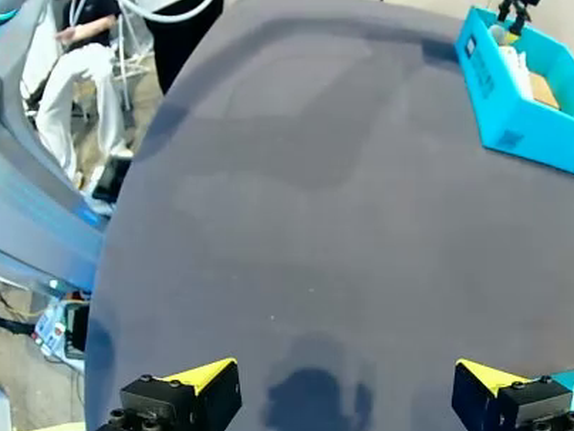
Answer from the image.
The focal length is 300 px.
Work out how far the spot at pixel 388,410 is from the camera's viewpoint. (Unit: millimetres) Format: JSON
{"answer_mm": 298}
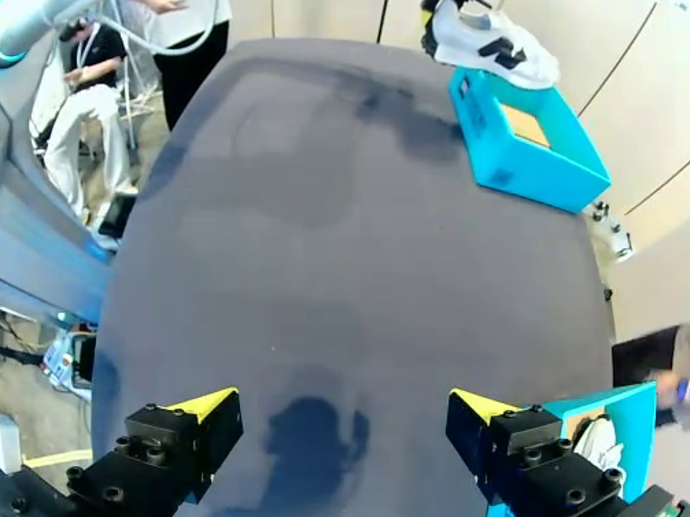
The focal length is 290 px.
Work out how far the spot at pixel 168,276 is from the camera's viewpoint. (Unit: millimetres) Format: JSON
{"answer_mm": 386}
